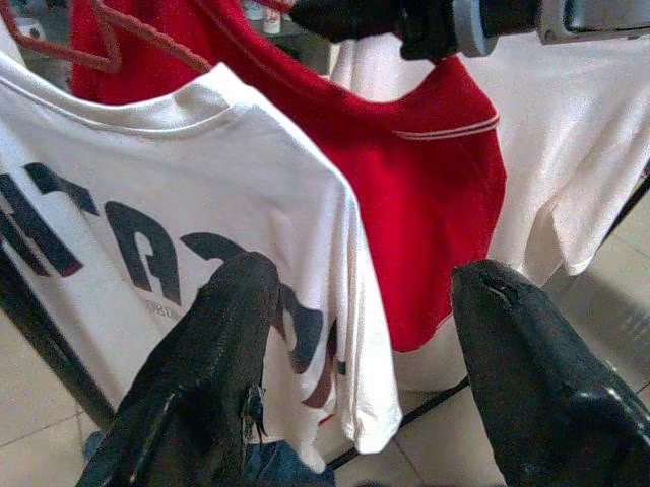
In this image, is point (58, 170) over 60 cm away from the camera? no
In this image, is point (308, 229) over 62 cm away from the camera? no
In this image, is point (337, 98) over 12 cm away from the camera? yes
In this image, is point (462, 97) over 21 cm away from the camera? yes
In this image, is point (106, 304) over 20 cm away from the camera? yes
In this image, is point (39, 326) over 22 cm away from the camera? yes
